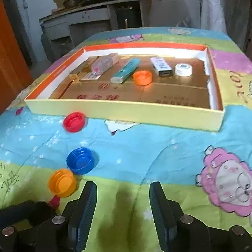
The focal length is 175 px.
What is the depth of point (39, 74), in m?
2.06
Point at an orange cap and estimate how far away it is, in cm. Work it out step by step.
Position in the image: (142, 77)
Opposite edges: (132, 79), (152, 77)
Apparent size = √((152 - 132)² + (79 - 77)²) = 20 px
Physical size ≈ 3.2 cm
Distance from the camera = focal length × physical size / apparent size = 175 × 3.2 / 20 = 28.0 cm
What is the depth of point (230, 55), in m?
0.34
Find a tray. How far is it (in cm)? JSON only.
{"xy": [128, 113], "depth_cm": 21.2}
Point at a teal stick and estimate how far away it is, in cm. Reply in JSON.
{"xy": [126, 73], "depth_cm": 28.3}
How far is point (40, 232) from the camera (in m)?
0.07
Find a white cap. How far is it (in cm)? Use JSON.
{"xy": [183, 70], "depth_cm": 26.6}
